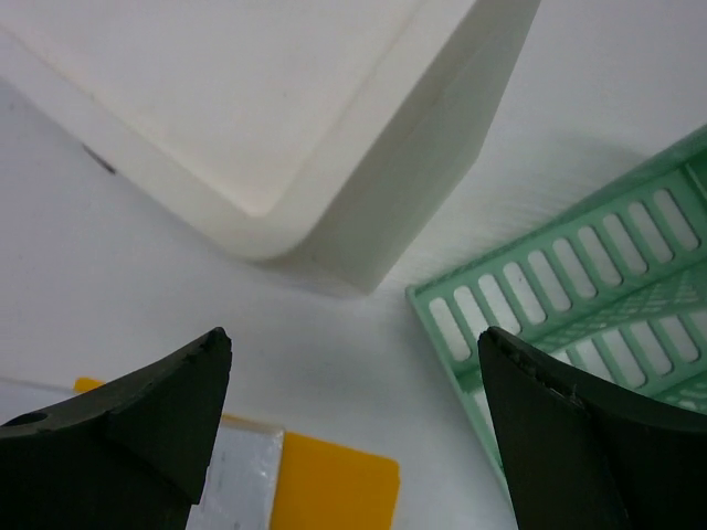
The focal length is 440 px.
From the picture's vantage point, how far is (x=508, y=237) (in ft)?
1.238

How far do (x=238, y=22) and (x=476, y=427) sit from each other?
0.326 metres

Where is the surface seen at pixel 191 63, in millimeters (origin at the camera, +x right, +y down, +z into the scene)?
(-63, -77, 163)

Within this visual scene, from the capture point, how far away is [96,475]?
7.2 centimetres

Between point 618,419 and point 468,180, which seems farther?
point 468,180

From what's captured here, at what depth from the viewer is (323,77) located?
15.7cm

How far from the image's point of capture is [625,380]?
1.139 ft

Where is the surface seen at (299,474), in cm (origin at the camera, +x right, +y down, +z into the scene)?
(-5.0, 17.6, 36.9)

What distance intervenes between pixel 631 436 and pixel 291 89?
0.145 metres

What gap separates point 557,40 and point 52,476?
47.0 cm

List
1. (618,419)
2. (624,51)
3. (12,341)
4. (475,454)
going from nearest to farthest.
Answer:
(618,419), (475,454), (624,51), (12,341)

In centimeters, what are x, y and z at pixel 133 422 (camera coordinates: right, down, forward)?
(-4.4, 3.0, 8.3)

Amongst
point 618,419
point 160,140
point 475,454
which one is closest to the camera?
point 618,419

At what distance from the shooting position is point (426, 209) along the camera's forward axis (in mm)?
330

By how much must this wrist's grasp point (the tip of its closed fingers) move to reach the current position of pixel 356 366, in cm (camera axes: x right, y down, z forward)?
(0.0, 6.2, 23.0)

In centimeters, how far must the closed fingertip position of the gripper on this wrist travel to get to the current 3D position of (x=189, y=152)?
8.8

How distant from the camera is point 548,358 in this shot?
4.35 inches

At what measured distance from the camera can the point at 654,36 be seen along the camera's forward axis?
15.19 inches

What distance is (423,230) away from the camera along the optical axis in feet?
1.270

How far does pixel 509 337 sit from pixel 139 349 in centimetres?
37.4

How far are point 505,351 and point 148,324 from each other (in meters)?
0.372

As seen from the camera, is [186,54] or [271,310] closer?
[186,54]

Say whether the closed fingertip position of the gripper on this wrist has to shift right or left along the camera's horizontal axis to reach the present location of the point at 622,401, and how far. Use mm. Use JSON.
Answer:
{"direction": "right", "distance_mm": 52}

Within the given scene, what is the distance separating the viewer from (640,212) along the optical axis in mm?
365

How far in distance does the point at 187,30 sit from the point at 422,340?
28.7 centimetres

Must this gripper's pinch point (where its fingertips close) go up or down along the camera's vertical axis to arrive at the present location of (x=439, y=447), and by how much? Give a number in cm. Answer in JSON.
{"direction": "down", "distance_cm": 12.7}
